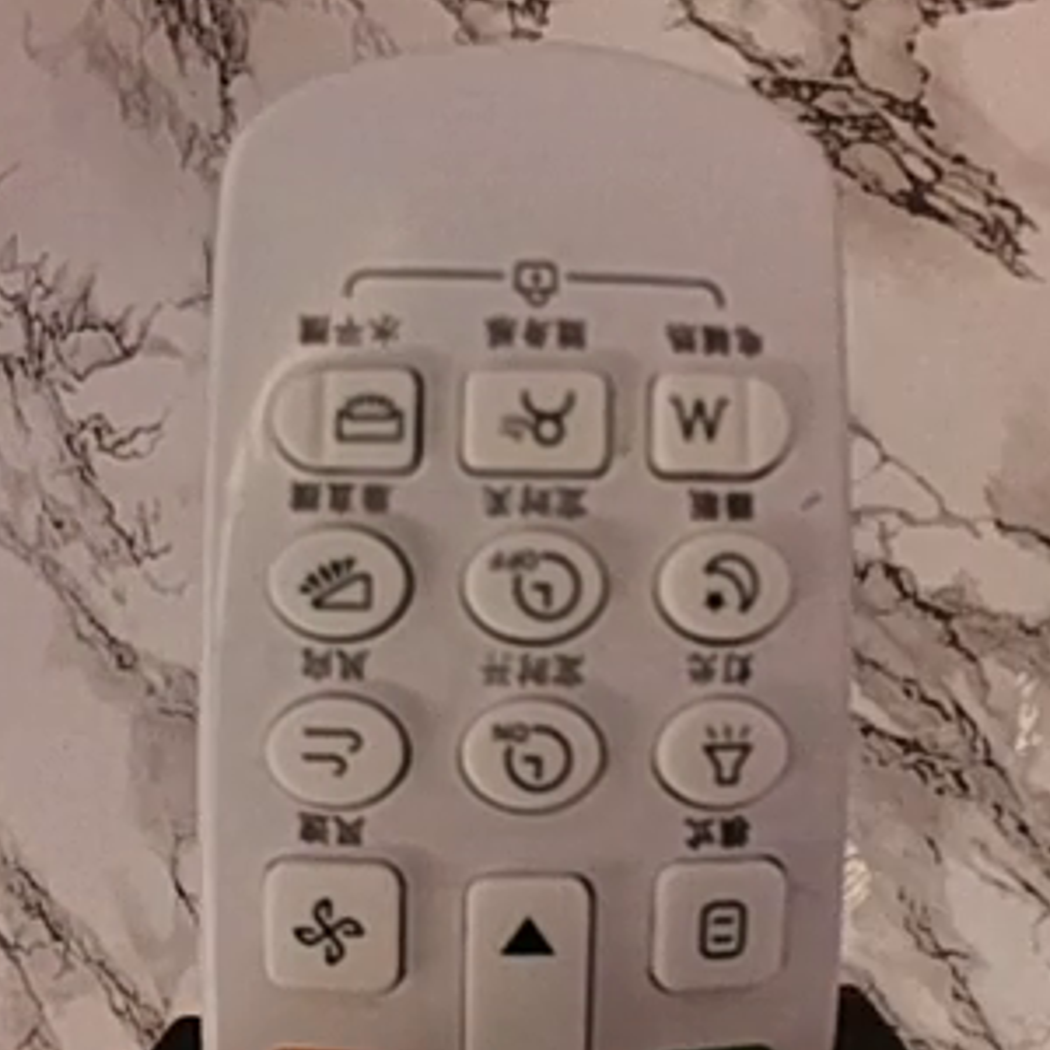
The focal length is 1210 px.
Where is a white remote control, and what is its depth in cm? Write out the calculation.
Location: (530, 673)
Opposite edges: (204, 675), (848, 675)
Apparent span = 848 - 204 = 644 px
True span ≈ 4.4 cm
Depth = focal length · true span / apparent span = 1210 · 4.4 / 644 = 8.3 cm
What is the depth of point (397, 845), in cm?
7.6
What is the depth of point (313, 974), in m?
0.075
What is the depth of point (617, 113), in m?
0.085
